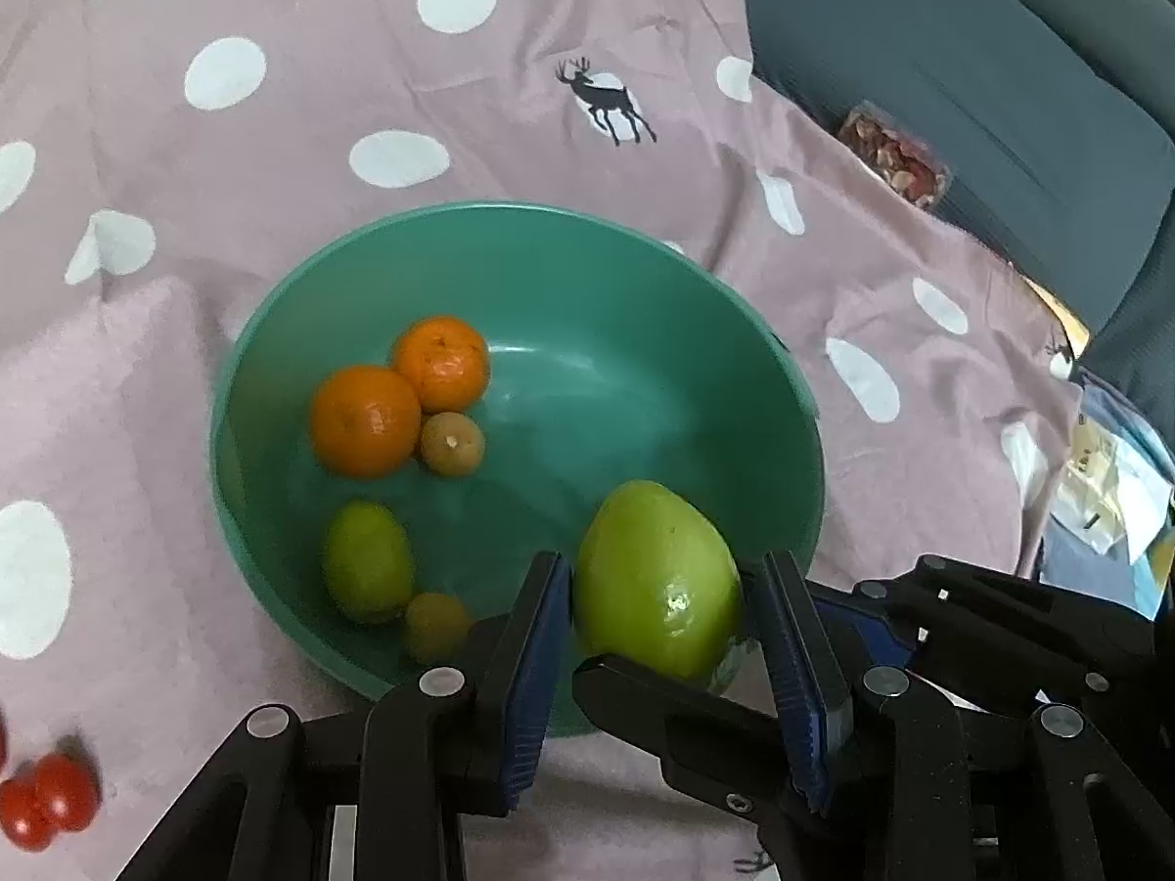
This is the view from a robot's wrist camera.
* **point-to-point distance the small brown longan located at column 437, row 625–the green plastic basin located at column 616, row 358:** 151 millimetres
